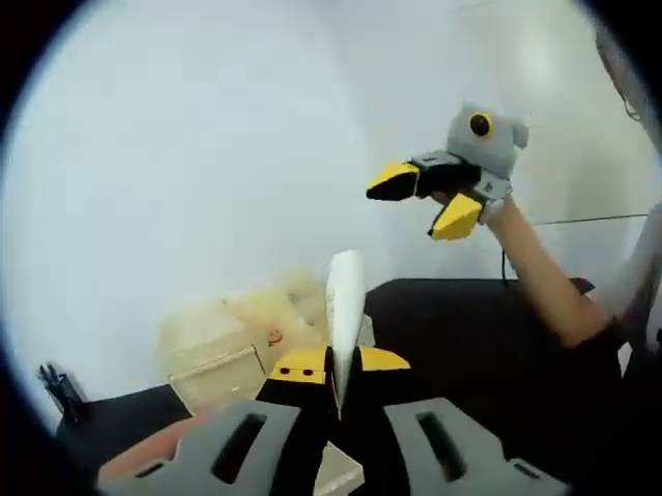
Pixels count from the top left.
### Which sits closer to the camera, pixel [366, 64] or pixel [195, 257], in this frame?
pixel [195, 257]

### How much distance lies between pixel [366, 64] and pixel [195, 257], point to point in metres?
0.799

### Pixel [381, 332] is less than 0.8 meters from camera, true?
yes

### Does pixel [489, 143] sit beyond the 0.06 meters mark from the camera?
yes

### How far apart are pixel [347, 156] and pixel [381, 332] in real space, point to point in metres?
0.519

### In this picture, how far from the camera is pixel [314, 134] in metres?
0.576

### Tell me if pixel [254, 168] is farther away than pixel [347, 156].
no

